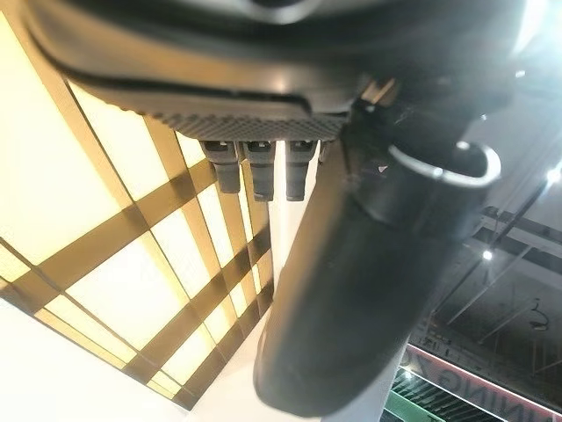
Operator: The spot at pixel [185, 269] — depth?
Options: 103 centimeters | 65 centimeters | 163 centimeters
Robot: 103 centimeters
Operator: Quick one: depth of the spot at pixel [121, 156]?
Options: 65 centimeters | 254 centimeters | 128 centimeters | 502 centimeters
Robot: 65 centimeters
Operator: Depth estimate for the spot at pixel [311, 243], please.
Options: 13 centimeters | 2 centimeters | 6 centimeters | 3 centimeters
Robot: 6 centimeters
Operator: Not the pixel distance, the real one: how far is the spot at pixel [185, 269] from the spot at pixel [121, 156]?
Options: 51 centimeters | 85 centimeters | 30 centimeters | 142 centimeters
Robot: 51 centimeters
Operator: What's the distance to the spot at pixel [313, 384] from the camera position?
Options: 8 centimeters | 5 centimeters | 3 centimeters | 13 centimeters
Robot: 8 centimeters
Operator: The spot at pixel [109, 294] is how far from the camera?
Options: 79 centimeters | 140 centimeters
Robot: 79 centimeters
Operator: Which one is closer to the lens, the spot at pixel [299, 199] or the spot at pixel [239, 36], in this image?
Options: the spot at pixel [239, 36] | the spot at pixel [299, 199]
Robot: the spot at pixel [239, 36]
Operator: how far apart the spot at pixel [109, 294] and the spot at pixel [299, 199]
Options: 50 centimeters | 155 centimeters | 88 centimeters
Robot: 88 centimeters
